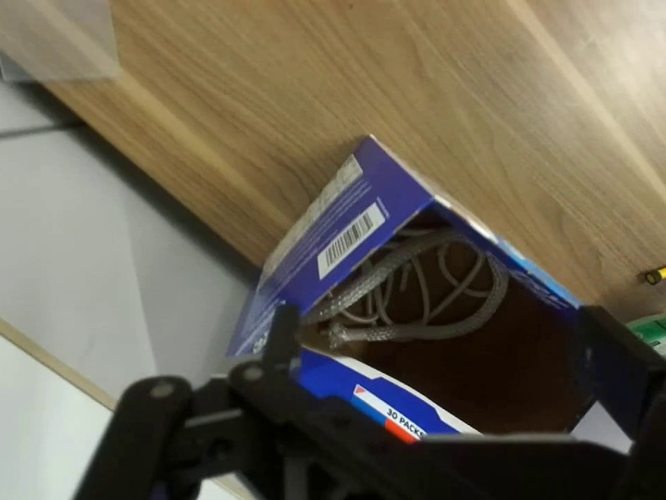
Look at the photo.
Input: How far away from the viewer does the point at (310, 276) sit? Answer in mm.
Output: 282 millimeters.
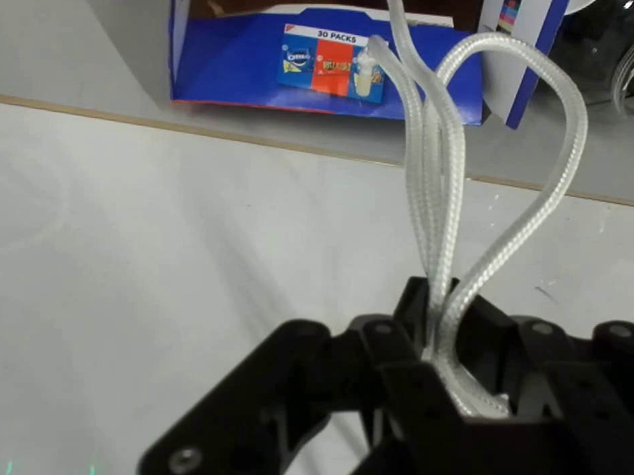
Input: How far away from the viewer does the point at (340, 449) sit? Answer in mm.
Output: 263 millimeters.
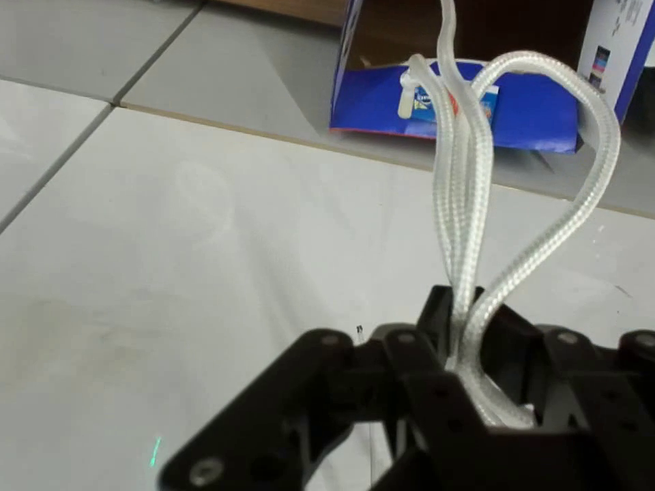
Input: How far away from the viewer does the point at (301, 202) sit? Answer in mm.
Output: 431 millimeters.
